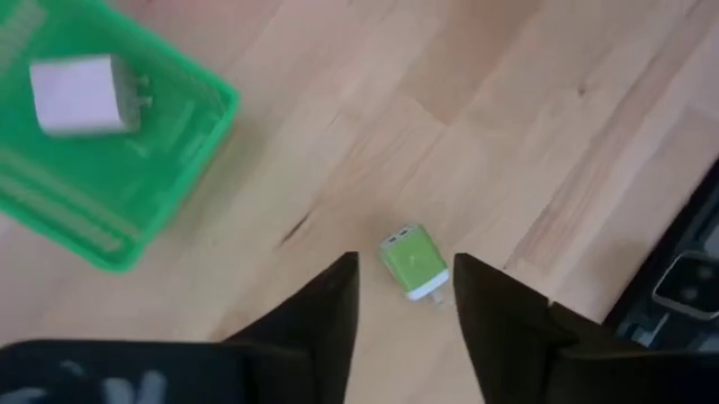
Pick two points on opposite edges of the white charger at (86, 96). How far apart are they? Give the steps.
True size ~ 4.1 cm
Opposite edges: (82, 57), (90, 132)
Size in the image = sqrt((90 - 82)**2 + (132 - 57)**2) = 75 px
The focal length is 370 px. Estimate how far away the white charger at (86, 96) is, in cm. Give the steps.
Distance from the camera = focal length * true size / size in the image = 370 * 4.1 / 75 = 20.2 cm
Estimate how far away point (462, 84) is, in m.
0.263
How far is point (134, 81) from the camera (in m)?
0.226
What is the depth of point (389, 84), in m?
0.256
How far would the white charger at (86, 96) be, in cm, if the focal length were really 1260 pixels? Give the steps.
Distance from the camera = focal length * true size / size in the image = 1260 * 4.1 / 75 = 68.9 cm
